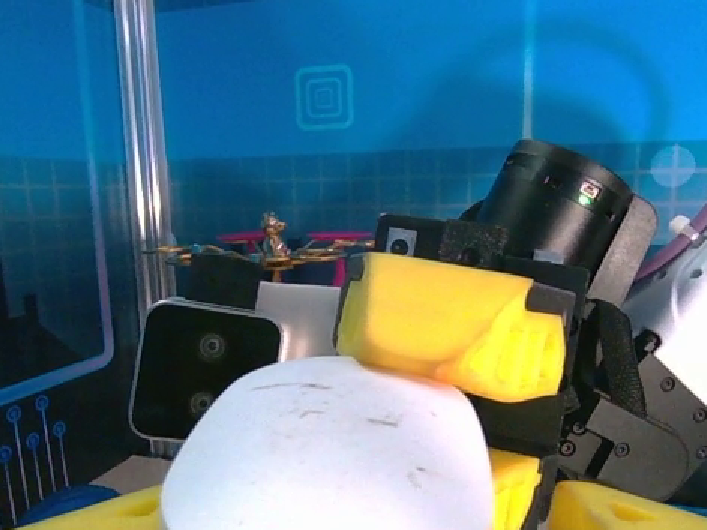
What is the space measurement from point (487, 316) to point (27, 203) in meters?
0.679

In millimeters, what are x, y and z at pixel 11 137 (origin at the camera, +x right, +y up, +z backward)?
(-365, 136, -642)

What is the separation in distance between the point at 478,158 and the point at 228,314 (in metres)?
0.558

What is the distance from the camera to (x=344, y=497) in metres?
0.061

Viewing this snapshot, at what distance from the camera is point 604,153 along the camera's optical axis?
0.637 m

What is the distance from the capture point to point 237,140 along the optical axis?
2.561ft

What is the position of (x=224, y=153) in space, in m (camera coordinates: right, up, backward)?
(-0.170, 0.146, -0.789)

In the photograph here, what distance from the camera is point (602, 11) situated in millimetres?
626

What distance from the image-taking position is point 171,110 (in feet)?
2.653

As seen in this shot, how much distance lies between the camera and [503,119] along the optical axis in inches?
26.31

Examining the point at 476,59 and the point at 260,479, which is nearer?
the point at 260,479

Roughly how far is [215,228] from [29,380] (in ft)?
0.954

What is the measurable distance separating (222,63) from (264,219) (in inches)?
12.02

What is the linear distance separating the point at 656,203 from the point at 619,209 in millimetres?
452

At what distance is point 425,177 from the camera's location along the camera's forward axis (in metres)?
0.704

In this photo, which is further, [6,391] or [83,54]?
[83,54]

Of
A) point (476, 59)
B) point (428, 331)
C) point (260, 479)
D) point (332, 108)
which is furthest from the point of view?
point (332, 108)

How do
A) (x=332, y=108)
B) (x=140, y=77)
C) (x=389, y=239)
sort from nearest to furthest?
(x=389, y=239)
(x=332, y=108)
(x=140, y=77)

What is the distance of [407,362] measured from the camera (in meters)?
0.095

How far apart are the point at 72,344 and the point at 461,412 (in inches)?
28.83

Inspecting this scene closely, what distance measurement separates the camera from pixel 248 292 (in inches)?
7.31

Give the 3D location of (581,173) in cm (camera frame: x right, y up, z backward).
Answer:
(9.0, 3.6, -22.9)
